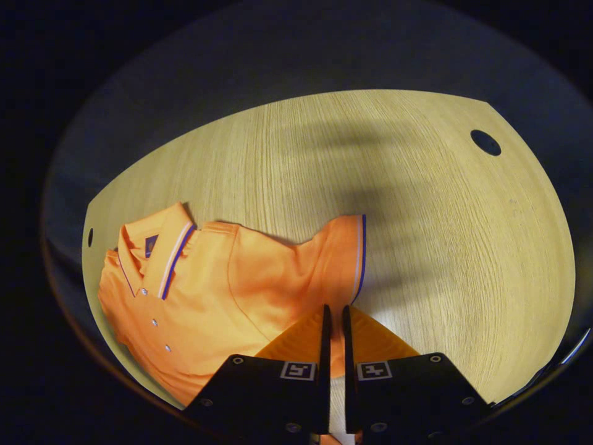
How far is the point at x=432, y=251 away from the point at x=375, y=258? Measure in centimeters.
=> 5.2 centimeters
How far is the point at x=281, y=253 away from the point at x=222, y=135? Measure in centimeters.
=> 22.3 centimeters
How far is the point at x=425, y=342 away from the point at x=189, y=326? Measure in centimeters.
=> 23.1 centimeters
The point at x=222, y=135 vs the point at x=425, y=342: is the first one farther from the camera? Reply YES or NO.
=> YES
